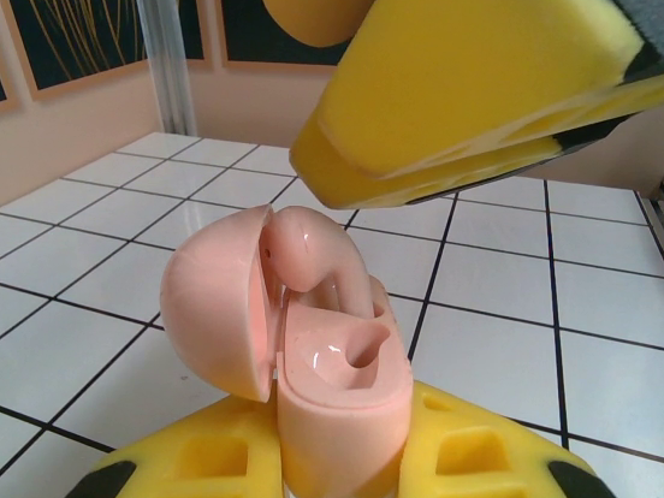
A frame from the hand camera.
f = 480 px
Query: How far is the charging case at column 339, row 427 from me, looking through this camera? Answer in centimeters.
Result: about 6.8 centimeters
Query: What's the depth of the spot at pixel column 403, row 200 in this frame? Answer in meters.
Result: about 0.111 meters
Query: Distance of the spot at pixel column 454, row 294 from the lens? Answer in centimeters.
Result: about 40.3 centimeters
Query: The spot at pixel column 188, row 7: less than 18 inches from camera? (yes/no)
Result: no
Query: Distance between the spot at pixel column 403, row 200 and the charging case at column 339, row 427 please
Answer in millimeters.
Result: about 59 millimeters
